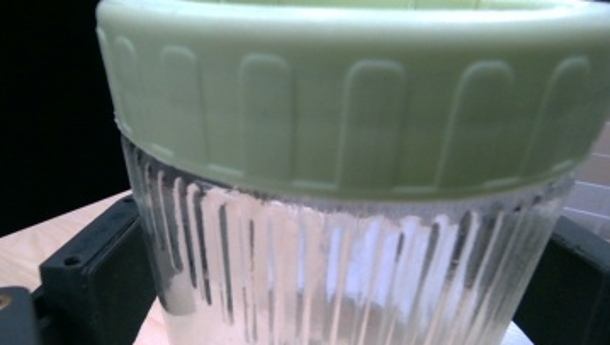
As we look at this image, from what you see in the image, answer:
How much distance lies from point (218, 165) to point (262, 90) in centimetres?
1.2

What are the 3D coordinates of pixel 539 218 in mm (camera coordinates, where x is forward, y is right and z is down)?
(53, 33, 6)

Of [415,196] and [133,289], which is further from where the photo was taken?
[133,289]

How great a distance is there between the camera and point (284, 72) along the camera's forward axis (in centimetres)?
3.9

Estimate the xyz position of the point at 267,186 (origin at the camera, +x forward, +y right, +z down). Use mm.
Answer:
(45, -5, 2)

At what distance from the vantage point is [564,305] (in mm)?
71

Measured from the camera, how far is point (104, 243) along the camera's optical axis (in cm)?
6.5

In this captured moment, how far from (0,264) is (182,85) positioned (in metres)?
0.414

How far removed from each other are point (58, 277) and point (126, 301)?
0.051 ft

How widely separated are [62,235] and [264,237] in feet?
1.402

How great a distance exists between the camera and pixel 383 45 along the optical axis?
3.7 cm

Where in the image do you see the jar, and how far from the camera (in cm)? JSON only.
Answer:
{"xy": [352, 282], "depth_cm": 5.0}

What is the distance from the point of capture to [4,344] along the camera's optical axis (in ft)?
0.157

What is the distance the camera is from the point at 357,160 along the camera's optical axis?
0.141 feet

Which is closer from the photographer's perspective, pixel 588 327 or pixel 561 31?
pixel 561 31

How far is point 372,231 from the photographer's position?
0.047 meters

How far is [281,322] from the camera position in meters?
0.054
